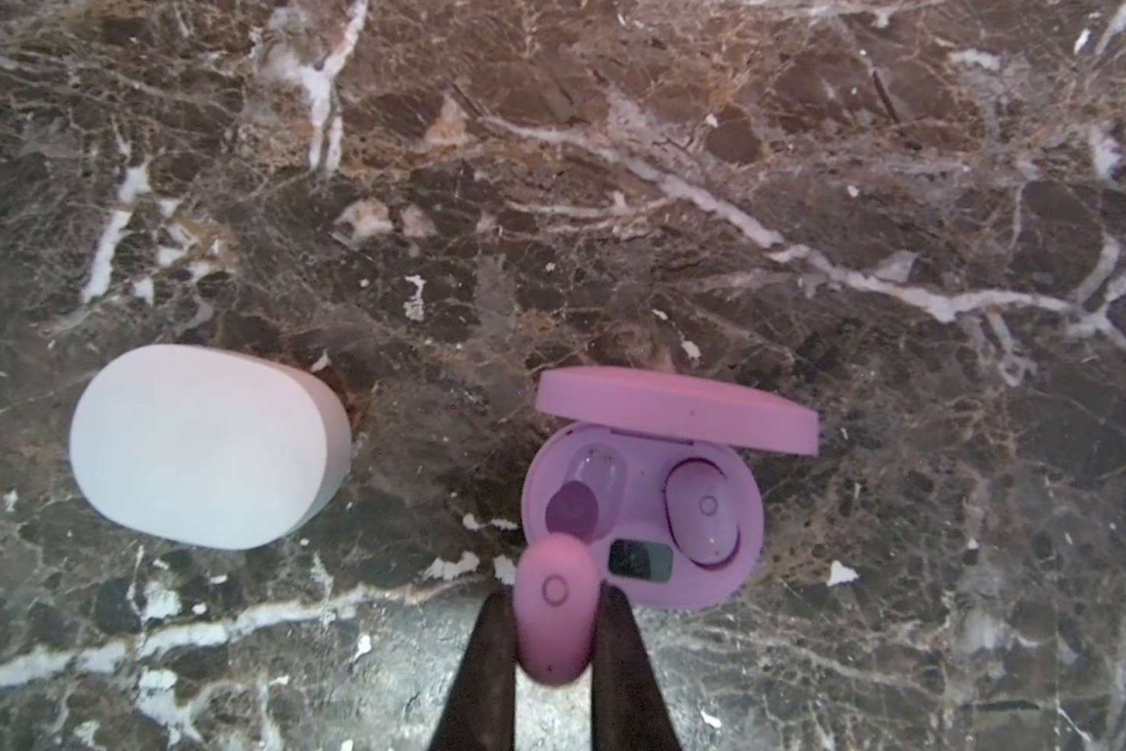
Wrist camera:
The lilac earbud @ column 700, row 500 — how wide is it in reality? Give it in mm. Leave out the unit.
16
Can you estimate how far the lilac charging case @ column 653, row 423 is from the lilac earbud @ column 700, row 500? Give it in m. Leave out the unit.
0.044
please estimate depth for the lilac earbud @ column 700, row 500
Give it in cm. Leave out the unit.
12.8
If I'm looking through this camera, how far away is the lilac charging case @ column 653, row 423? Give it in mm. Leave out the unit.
95
